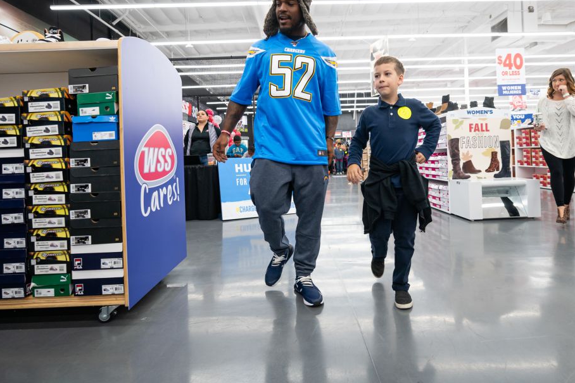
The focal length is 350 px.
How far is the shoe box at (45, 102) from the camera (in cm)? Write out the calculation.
Opposite edges: (22, 100), (74, 100)
True span ≈ 25.4 cm
Apparent span = 74 - 22 = 52 px
Depth = focal length · true span / apparent span = 350 · 25.4 / 52 = 171.0 cm
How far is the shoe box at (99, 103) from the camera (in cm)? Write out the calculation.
Opposite edges: (76, 105), (117, 102)
True span ≈ 19.6 cm
Apparent span = √((117 - 76)² + (105 - 102)²) = 41 px
Depth = focal length · true span / apparent span = 350 · 19.6 / 41 = 167.3 cm
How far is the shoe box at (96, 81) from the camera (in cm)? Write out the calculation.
Opposite edges: (68, 81), (118, 78)
True span ≈ 24.1 cm
Apparent span = √((118 - 68)² + (81 - 78)²) = 50 px
Depth = focal length · true span / apparent span = 350 · 24.1 / 50 = 168.7 cm
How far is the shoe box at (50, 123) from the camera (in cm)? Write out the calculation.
Opposite edges: (23, 125), (71, 122)
True span ≈ 23.3 cm
Apparent span = √((71 - 23)² + (125 - 122)²) = 48 px
Depth = focal length · true span / apparent span = 350 · 23.3 / 48 = 169.9 cm
